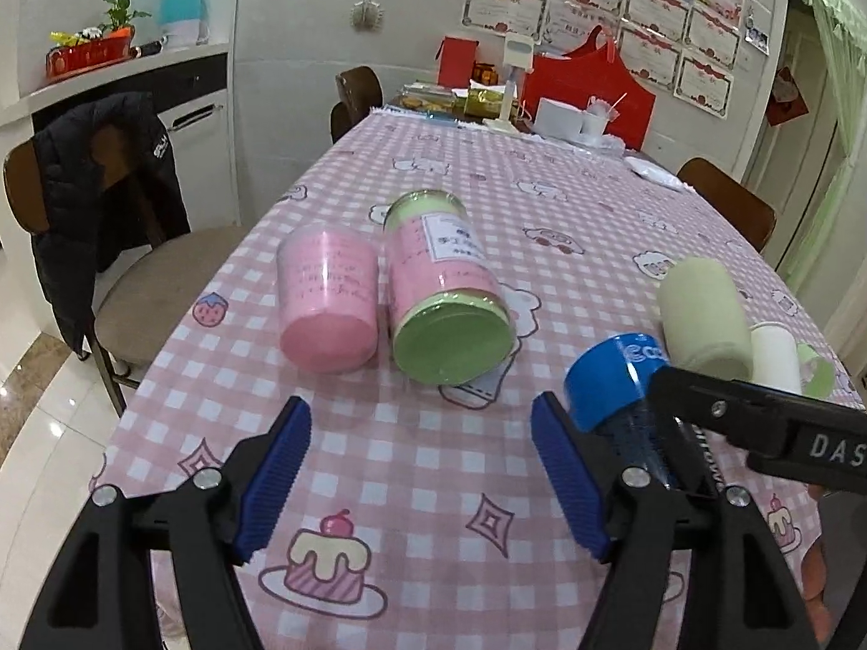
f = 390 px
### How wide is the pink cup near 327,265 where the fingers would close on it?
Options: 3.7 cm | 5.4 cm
5.4 cm

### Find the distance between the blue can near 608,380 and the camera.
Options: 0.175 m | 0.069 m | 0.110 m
0.175 m

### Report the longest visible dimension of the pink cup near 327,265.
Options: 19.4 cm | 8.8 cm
8.8 cm

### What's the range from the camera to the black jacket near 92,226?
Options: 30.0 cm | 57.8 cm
57.8 cm

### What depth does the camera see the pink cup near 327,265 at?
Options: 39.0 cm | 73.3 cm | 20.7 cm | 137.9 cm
20.7 cm

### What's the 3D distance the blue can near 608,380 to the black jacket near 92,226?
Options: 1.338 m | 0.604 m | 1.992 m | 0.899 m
0.899 m

